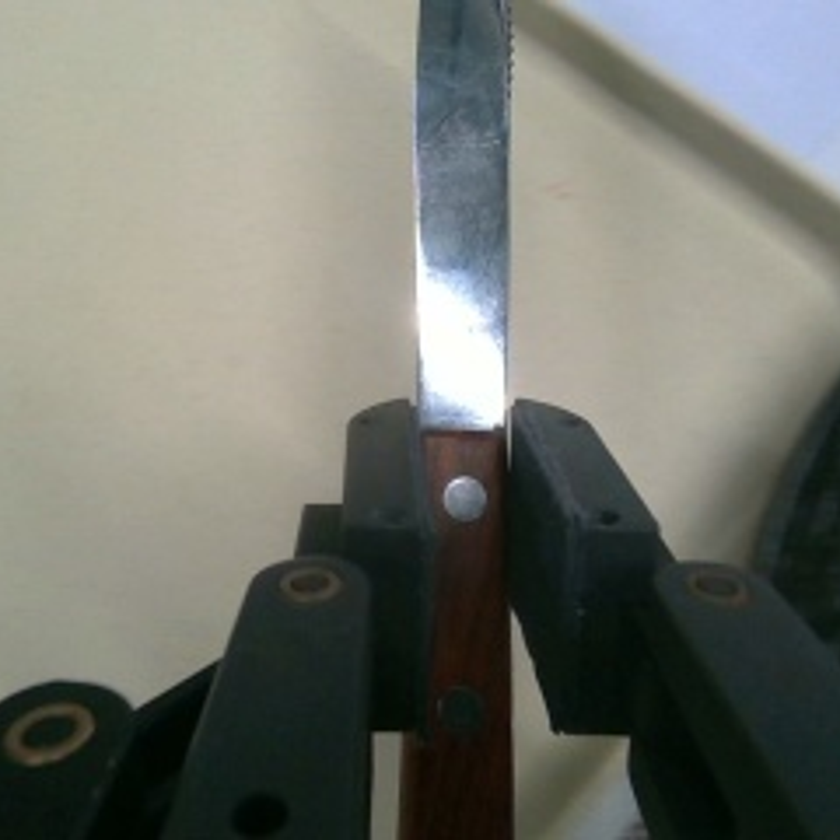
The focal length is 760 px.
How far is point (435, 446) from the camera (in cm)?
9.7
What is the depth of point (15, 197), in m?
0.178
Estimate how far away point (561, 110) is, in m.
0.173
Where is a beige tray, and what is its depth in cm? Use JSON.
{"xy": [33, 218], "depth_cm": 17.6}
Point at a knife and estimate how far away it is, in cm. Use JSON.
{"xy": [456, 754], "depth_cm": 8.8}
